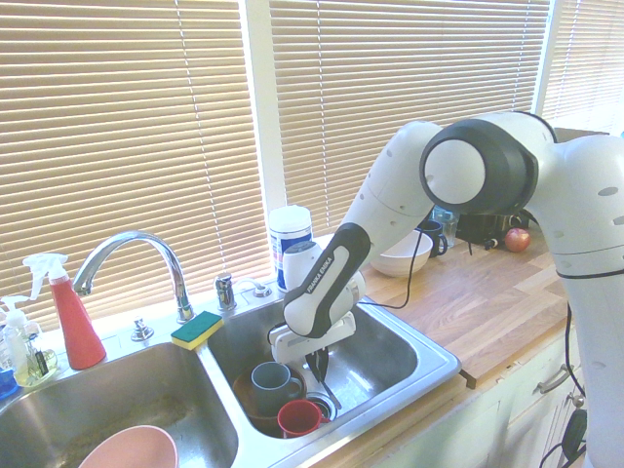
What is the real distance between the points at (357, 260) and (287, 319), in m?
0.192
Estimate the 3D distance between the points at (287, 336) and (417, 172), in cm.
47.1
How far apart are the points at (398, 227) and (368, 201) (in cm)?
5.9
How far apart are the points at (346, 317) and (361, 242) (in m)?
0.349
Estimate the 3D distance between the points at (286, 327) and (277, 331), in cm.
2.1
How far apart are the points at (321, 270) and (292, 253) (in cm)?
15.9
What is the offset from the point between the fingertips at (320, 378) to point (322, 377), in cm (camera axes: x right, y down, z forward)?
0.4, -0.6, -1.0
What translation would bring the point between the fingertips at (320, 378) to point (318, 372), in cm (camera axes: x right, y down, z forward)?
-0.5, -2.2, -2.3
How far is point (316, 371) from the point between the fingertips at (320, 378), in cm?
3.8
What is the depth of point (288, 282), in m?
0.787
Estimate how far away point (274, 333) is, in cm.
81.6
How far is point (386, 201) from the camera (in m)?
0.548
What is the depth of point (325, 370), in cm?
89.8
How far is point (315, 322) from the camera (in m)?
0.653
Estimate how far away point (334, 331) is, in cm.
86.9
